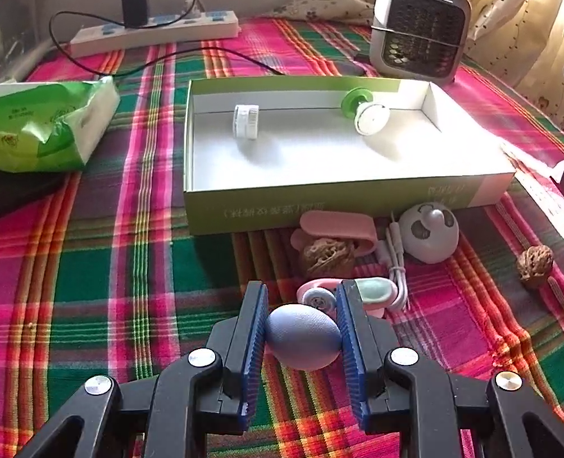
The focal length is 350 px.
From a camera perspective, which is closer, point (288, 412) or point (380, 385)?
point (380, 385)

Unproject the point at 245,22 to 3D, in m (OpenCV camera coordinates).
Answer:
(-0.065, -0.345, 0.507)

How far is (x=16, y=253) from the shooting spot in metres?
0.18

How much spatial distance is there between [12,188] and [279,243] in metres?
0.21

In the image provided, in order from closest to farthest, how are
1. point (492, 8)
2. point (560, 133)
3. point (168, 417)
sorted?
point (168, 417), point (560, 133), point (492, 8)

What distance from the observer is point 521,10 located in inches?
22.80

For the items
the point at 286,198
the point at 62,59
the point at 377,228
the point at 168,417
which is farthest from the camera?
the point at 62,59

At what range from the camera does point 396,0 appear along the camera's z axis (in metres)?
0.32

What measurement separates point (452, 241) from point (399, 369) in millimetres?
156

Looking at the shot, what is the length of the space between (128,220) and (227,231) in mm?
68

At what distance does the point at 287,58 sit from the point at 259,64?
50 mm

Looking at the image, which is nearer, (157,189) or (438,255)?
(438,255)

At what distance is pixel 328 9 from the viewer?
0.52 metres

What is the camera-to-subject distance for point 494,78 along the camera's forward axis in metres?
0.47

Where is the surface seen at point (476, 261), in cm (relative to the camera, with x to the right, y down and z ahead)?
(13.2, 2.4, 20.9)

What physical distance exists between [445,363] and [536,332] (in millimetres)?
74

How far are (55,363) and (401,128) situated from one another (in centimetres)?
32.9

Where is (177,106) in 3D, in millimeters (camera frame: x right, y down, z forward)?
(-99, -113, 302)

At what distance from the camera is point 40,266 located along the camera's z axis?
0.18 metres

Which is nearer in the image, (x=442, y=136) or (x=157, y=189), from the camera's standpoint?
(x=157, y=189)

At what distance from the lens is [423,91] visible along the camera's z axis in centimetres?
31.8

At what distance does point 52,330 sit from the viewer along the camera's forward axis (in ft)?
0.51

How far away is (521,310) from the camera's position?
0.597 feet
